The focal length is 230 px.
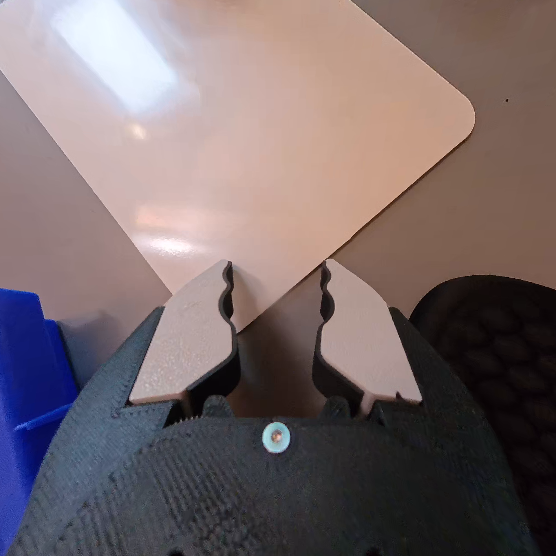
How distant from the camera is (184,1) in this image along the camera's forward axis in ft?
0.590

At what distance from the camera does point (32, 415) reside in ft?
0.329

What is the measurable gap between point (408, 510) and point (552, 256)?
0.182 metres

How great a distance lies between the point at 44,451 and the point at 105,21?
28.7cm

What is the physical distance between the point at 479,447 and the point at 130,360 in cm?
9.2

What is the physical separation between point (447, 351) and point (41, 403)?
0.196 m

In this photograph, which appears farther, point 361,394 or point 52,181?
point 52,181

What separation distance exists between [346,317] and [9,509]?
0.472 feet

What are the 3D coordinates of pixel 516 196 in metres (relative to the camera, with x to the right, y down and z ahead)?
(0.150, -0.051, 0.147)

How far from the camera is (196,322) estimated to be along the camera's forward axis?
8.4cm

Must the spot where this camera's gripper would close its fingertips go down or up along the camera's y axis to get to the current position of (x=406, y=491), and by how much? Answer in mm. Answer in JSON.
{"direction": "down", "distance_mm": 48}

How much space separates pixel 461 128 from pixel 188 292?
19.9 cm

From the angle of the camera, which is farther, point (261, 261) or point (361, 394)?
point (261, 261)

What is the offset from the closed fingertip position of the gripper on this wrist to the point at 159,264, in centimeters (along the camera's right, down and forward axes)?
(-7.7, 0.0, 0.8)

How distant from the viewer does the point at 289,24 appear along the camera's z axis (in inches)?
6.78

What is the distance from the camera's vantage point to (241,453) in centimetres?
4.7

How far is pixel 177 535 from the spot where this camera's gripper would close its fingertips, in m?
0.119

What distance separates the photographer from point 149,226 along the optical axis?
0.512 feet

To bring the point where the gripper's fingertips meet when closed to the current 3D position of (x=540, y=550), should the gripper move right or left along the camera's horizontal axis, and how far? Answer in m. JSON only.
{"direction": "right", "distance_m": 0.118}

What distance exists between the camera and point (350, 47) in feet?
0.548

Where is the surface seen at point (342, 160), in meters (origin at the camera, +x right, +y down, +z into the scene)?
(0.043, -0.078, 0.156)

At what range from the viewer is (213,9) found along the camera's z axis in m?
0.177

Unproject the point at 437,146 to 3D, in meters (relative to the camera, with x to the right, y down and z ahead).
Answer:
(0.105, -0.086, 0.153)

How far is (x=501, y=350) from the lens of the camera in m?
0.118

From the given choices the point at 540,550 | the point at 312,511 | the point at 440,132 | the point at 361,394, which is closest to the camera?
the point at 312,511

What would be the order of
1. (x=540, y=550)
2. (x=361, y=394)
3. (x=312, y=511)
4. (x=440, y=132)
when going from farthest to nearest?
(x=440, y=132)
(x=540, y=550)
(x=361, y=394)
(x=312, y=511)

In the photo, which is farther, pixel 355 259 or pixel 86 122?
pixel 86 122
